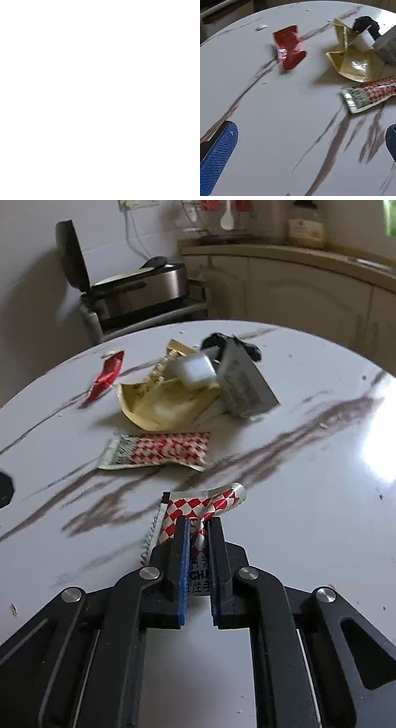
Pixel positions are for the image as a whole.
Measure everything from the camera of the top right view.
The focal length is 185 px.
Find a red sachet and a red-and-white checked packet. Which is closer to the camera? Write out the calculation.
Red sachet: at (289, 51), depth ≈ 25.9 cm
Red-and-white checked packet: at (373, 95), depth ≈ 21.6 cm
Compare the depths: 21.6 < 25.9
Closer to the camera: red-and-white checked packet
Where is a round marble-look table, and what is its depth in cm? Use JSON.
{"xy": [281, 159], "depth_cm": 16.3}
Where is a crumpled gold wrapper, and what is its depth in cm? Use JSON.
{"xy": [352, 60], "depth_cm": 25.7}
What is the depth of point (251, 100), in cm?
20.9
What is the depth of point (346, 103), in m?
0.214
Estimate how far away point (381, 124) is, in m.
0.194
